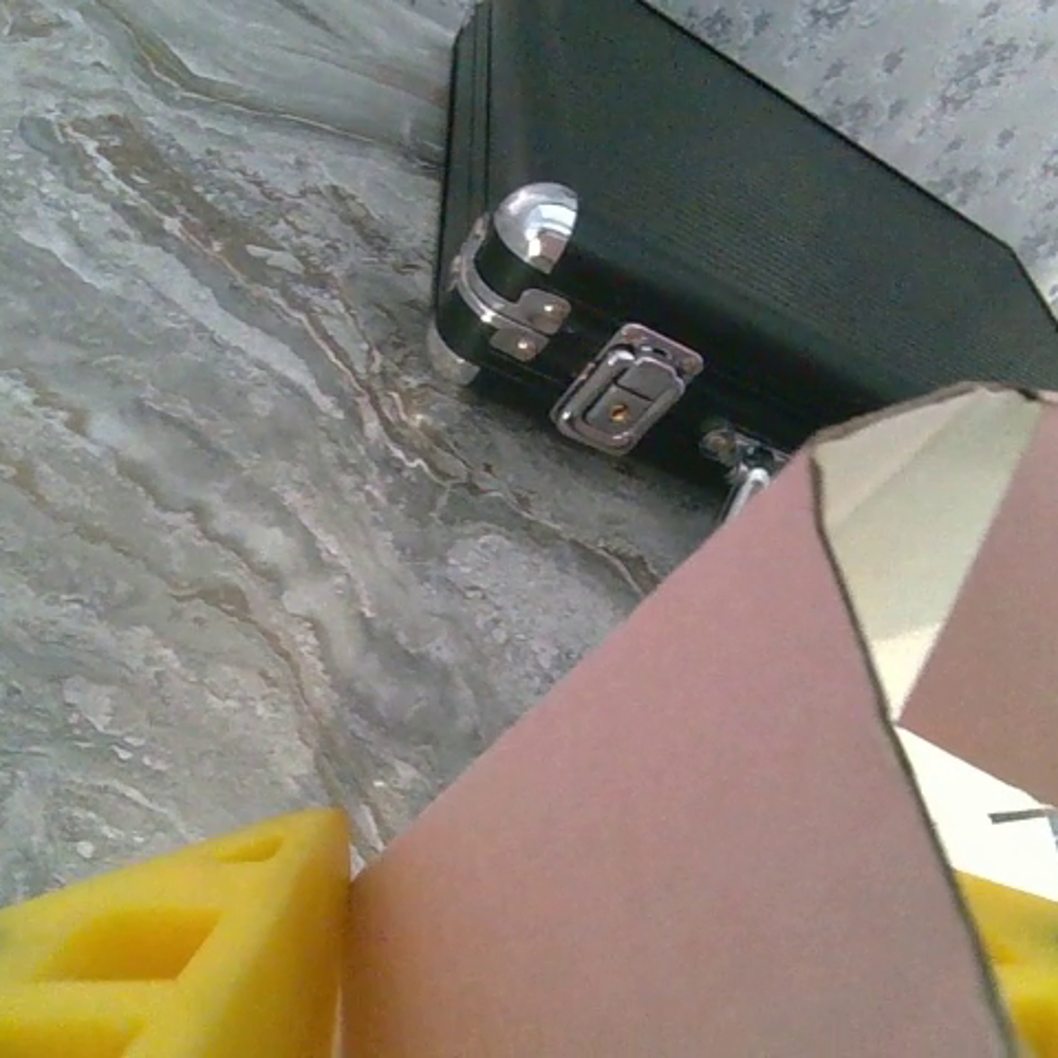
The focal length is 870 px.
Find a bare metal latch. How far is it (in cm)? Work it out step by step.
Position in the image: (642, 373)
Opposite edges: (583, 441), (669, 341)
Size in the image = √((669 − 583)² + (441 − 341)²) = 132 px
Physical size ≈ 3.7 cm
Distance from the camera = focal length × physical size / size in the image = 870 × 3.7 / 132 = 24.4 cm
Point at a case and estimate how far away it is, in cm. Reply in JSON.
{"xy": [686, 274], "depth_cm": 22.6}
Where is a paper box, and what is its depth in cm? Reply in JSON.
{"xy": [686, 865], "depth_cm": 5.6}
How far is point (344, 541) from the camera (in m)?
0.203
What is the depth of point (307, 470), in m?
0.210
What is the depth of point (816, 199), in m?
0.312
